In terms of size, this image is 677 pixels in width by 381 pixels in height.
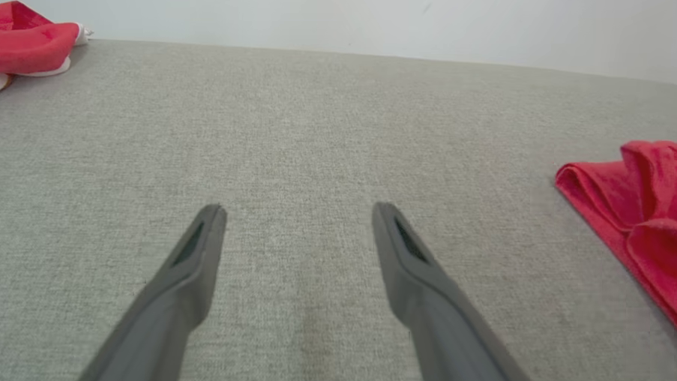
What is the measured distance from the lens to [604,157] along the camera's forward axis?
0.283 metres

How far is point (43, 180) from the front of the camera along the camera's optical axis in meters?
0.182

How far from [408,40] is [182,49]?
1.537ft

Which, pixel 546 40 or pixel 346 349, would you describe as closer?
pixel 346 349

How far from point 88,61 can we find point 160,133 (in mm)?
149

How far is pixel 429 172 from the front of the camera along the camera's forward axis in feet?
0.771

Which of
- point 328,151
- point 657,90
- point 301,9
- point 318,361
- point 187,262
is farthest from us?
point 301,9

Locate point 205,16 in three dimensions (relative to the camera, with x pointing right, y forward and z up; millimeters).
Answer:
(-226, 587, 298)

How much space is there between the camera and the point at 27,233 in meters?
0.159

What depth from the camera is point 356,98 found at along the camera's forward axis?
0.295 metres

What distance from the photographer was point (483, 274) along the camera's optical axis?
19.0 cm

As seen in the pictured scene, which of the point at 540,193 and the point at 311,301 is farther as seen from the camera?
the point at 540,193

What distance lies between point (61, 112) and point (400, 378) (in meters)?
0.258

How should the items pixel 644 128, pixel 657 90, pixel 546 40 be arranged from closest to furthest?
pixel 644 128 → pixel 657 90 → pixel 546 40

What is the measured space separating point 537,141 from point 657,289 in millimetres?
122

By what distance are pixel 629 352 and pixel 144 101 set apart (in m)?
0.309

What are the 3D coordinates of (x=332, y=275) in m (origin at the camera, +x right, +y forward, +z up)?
(-0.003, 0.173, -0.039)

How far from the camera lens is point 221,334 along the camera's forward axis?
0.147m

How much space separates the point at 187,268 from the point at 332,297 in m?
0.100

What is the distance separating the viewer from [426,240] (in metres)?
0.196

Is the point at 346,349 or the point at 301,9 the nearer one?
the point at 346,349

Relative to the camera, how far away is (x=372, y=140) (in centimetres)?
25.0

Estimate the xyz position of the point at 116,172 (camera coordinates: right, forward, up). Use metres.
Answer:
(-0.125, 0.194, 0.010)
